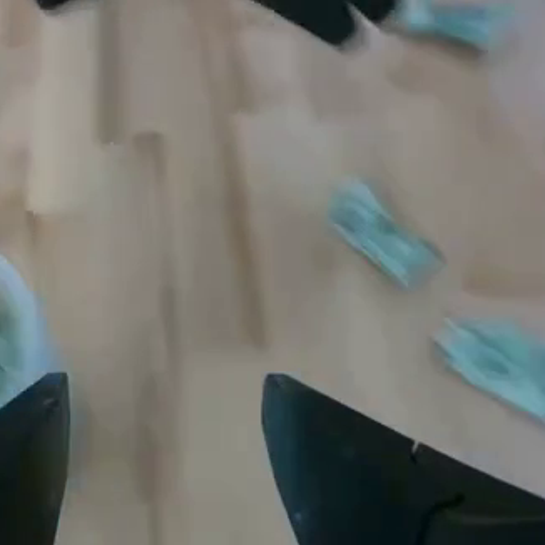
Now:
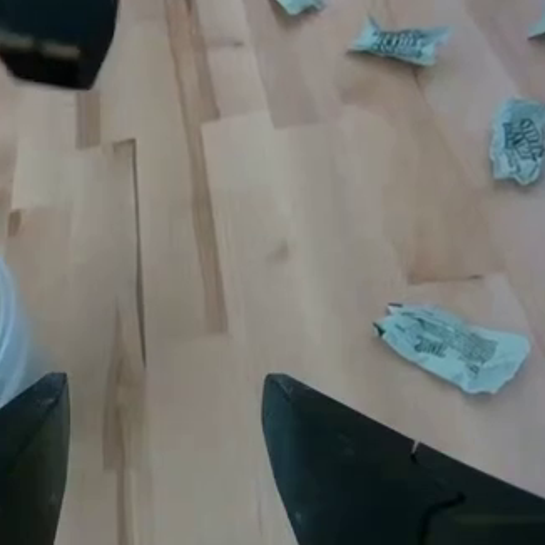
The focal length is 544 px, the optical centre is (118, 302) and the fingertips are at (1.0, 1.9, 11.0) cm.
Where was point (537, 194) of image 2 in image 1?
out of view
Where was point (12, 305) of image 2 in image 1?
[31, 324]
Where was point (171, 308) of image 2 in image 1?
[206, 324]
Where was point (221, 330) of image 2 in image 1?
[260, 345]
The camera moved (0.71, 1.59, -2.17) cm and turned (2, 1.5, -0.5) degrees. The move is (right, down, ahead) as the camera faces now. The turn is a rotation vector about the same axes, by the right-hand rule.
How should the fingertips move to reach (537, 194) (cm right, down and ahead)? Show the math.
In image 1: out of view, so can't triangulate
Depth by eye ≈ 26.5 cm
Right of the camera ≈ 20.7 cm
Down from the camera ≈ -5.3 cm
Offset = (right, down, depth) - fingertips = (20.7, -5.3, 26.5) - (1.0, 1.9, 11.0) = (19.7, -7.2, 15.5) cm
Between the fingers? no
